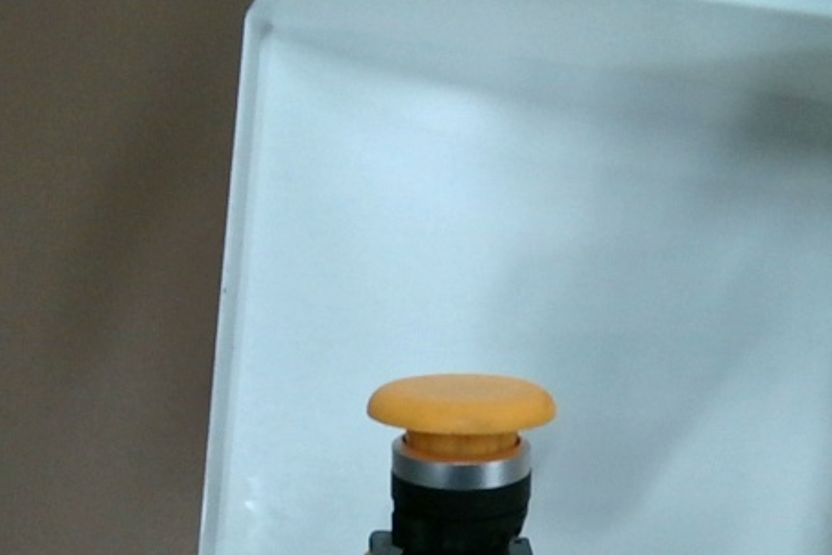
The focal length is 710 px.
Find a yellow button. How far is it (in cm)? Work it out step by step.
Location: (457, 417)
Opposite edges: (371, 417), (551, 417)
Size in the image = 551 - 371 = 180 px
Real size ≈ 3.9 cm
Distance = focal length * real size / size in the image = 710 * 3.9 / 180 = 15.4 cm
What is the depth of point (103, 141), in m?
0.419
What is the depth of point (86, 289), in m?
0.433
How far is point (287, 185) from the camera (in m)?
0.216
